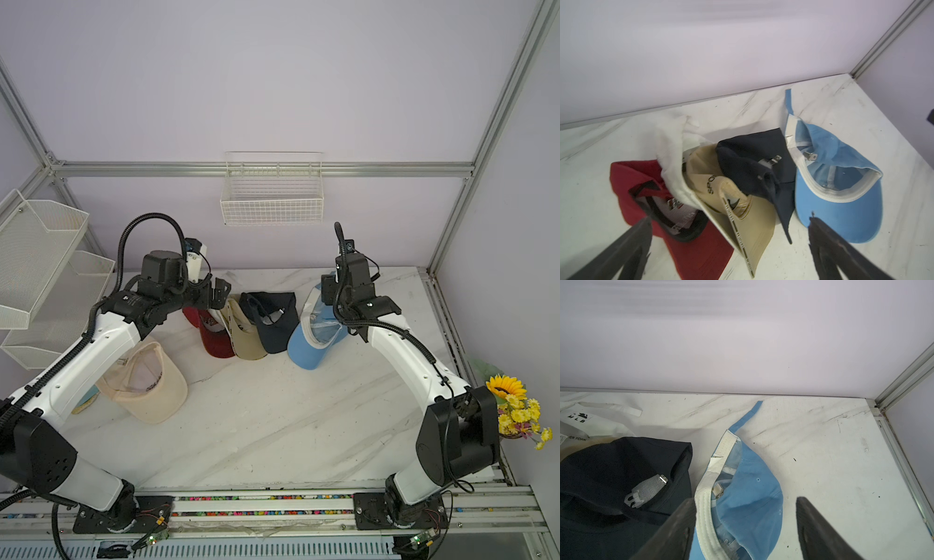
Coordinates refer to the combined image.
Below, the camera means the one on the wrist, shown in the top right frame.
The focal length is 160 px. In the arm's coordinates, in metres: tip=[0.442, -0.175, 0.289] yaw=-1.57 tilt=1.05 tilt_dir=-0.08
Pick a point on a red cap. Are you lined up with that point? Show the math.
Red cap: pixel (627, 176)
Where the gripper would land, going straight down: (714, 240)
Error right in the picture: about -0.136 m
Error up in the picture: about 0.072 m
Picture right, in the arm's axes = (cos(yaw), sin(yaw)) = (cos(-1.57), sin(-1.57)) = (0.001, -1.000)
Picture up, in the arm's axes = (-sin(yaw), cos(yaw)) = (1.000, 0.001)
Move = error right * picture right + error up * picture up = -0.136 * (0.001, -1.000) + 0.072 * (1.000, 0.001) = (0.072, 0.136) m
New position = tip + move = (0.442, -0.175) + (0.072, 0.136) = (0.514, -0.039) m
Distance to move = sqrt(0.072^2 + 0.136^2) = 0.154 m
Lined up (within 0.02 m)? 0.154 >= 0.02, so no
